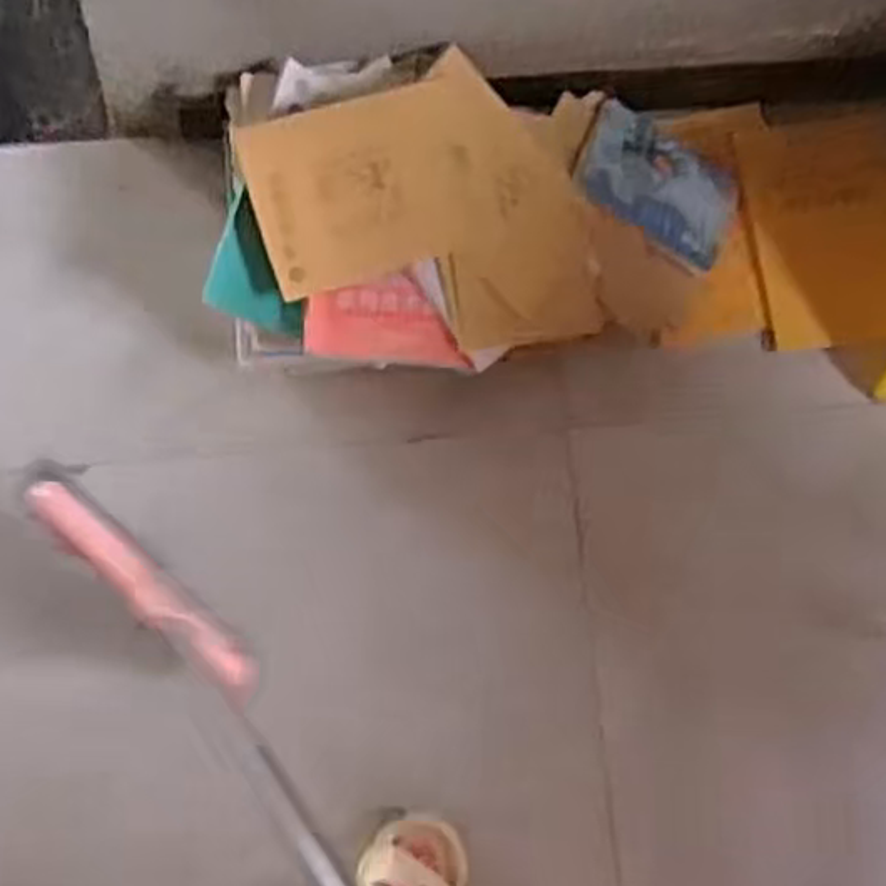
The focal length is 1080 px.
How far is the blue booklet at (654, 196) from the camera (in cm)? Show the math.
Edges: (584, 134), (728, 234)
Actual size: about 20.6 cm
Size in pixels = sqrt((728 - 584)^2 + (234 - 134)^2) = 175 px
Distance = focal length * actual size / size in pixels = 1080 * 20.6 / 175 = 127.1 cm
